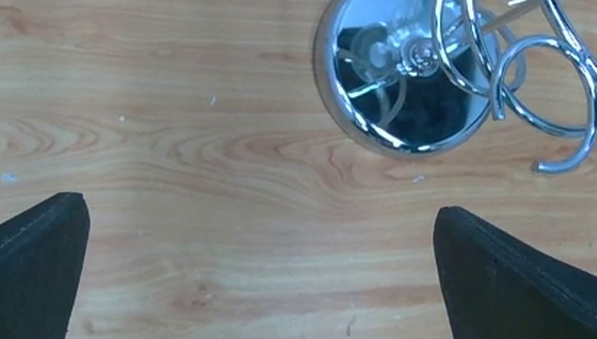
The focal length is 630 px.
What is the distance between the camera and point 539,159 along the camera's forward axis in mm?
512

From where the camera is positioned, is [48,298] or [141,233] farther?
[141,233]

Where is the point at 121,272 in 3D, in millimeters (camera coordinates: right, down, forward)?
(-118, 68, 414)

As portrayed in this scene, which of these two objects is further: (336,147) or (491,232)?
(336,147)

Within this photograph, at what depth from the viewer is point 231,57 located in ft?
1.459

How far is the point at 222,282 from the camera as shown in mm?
434

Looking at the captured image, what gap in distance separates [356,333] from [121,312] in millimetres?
166

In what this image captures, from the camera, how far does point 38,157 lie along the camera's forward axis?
40.3 cm

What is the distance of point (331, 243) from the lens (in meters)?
0.458

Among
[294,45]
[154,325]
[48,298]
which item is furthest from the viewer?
[294,45]

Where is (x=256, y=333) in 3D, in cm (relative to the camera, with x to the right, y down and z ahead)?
(-3.0, 11.3, 43.8)

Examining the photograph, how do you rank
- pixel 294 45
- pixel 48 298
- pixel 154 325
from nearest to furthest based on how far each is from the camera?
pixel 48 298 → pixel 154 325 → pixel 294 45

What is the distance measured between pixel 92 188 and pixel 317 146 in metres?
0.161

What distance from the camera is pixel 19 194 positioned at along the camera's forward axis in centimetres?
39.9

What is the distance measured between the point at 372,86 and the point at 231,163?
115 millimetres

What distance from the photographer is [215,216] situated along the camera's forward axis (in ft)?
1.426

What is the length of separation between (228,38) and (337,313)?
0.693 ft

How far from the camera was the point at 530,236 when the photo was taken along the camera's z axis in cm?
50.5

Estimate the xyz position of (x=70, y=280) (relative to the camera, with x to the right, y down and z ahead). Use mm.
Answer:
(-51, 24, 138)

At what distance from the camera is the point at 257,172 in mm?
446

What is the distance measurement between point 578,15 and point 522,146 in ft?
0.418

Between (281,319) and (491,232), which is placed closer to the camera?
(491,232)

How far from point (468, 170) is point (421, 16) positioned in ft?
0.405
